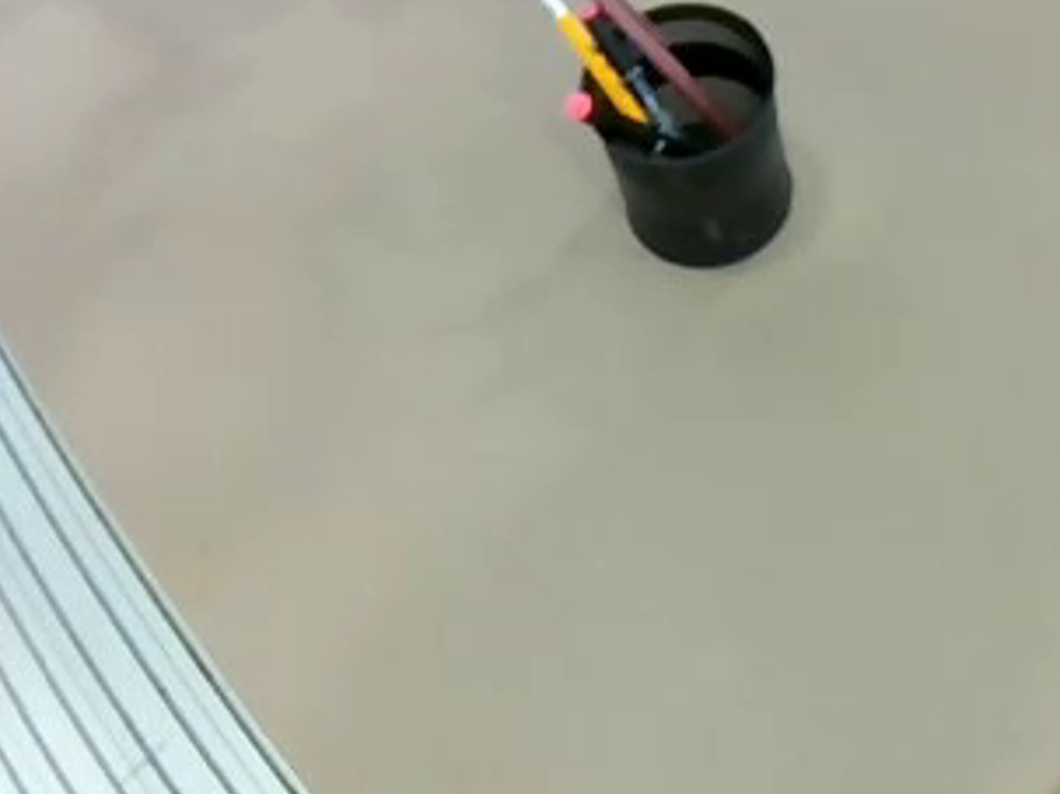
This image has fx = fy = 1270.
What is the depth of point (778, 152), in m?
0.553
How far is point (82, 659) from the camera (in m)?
0.719
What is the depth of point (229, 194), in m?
0.647
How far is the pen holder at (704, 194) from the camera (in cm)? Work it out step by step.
Actual span ≈ 11.9 cm
Opposite edges: (666, 9), (712, 264)
Span in the image = √((712 - 666)² + (264 - 9)²) = 259 px
Distance = focal length · actual span / span in the image = 1270 · 11.9 / 259 = 58.4 cm
